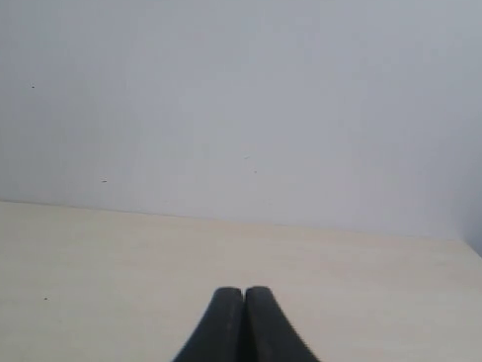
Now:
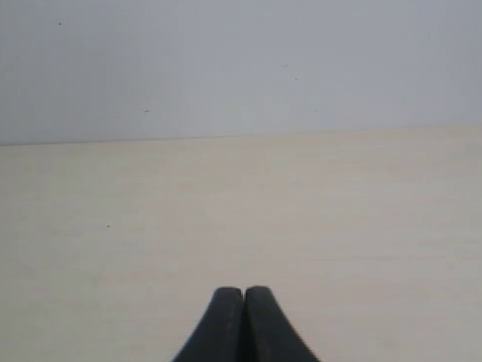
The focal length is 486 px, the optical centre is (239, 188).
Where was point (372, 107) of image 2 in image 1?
[325, 208]
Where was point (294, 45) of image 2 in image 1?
[259, 141]
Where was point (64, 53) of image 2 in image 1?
[33, 116]
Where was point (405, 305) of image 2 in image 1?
out of view
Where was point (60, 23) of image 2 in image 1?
[35, 88]
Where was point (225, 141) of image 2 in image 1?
[180, 222]
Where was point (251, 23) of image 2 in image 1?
[221, 116]
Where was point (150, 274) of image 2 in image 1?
[85, 358]
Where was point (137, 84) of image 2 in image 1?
[102, 155]
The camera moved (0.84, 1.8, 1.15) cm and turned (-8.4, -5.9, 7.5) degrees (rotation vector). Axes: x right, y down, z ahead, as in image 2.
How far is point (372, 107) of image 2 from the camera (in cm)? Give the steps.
Match in image 1: (325, 208)
Lens distortion: small
Without the rotation = (325, 208) rotated by (8.4, 5.9, -7.5) degrees = (376, 121)
Shift in y = 121 - 107 = 14 px
Pixels from centre = 121 - 188 = -67 px
Depth = (focal length * move down - pixels from centre * move ahead) / shift = (486 * 1.8 - (-67) * 1.15) / 14 = (874.8 - (-77.05)) / 14 = 951.85 / 14 = 68.0 cm
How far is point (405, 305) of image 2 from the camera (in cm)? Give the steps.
Match in image 1: out of view, so can't triangulate
Estimated depth ≈ 38.7 cm
